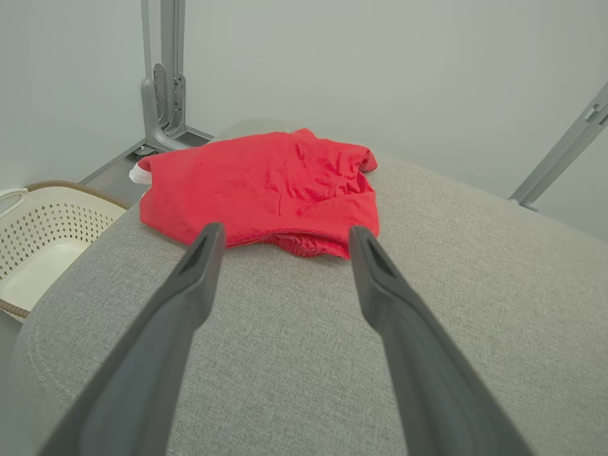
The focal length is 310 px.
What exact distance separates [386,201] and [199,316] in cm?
36.0

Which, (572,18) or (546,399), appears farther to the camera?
(572,18)

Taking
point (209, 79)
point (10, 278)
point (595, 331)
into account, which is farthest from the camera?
point (209, 79)

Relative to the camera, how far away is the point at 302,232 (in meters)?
0.291

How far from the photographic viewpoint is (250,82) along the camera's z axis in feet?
2.619

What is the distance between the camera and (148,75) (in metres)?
0.719

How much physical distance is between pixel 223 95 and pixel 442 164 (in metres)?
0.612

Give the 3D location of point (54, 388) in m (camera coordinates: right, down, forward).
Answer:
(-0.168, 0.110, 0.191)

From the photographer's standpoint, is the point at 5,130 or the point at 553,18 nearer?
the point at 5,130

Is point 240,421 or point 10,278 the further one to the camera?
point 10,278

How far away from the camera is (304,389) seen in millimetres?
233

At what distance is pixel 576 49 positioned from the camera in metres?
0.607

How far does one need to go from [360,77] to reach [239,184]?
55.4cm

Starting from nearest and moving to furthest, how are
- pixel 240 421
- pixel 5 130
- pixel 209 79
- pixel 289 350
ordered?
pixel 240 421
pixel 289 350
pixel 5 130
pixel 209 79

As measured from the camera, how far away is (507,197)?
32.28 inches

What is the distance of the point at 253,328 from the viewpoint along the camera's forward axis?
24.9 centimetres

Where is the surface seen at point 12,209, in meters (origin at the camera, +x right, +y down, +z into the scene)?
(-0.513, -0.031, 0.482)

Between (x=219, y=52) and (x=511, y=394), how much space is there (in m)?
0.873

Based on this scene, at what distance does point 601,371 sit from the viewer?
30.7 cm

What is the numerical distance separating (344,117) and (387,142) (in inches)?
4.95

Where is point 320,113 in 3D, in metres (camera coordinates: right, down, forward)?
(0.042, -0.300, 0.804)

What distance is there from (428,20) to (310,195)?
53.8cm

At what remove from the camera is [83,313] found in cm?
22.3
